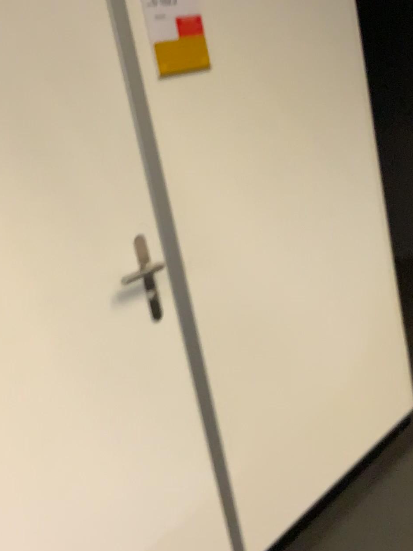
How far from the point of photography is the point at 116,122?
1745mm

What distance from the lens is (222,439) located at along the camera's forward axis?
6.72ft

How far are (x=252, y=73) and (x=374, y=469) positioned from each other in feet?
4.87

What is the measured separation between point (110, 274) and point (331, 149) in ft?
3.46

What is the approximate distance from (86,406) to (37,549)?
12.9 inches

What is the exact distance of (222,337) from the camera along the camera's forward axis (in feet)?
6.71

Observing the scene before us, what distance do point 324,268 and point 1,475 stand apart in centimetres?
131

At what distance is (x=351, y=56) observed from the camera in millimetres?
2531

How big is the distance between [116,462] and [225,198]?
2.58 feet

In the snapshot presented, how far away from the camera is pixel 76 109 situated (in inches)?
65.3

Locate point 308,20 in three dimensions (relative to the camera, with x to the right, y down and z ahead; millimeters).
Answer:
(334, -839, 2335)

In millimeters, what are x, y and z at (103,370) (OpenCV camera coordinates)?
(-251, 231, 1735)

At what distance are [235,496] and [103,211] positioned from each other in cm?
94

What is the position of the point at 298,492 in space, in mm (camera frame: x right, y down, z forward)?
(298, 705, 2331)

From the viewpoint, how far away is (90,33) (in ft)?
5.51

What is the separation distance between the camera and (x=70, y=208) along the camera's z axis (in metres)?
1.65

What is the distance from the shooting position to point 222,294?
204 cm

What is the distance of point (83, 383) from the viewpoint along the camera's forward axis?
5.55ft
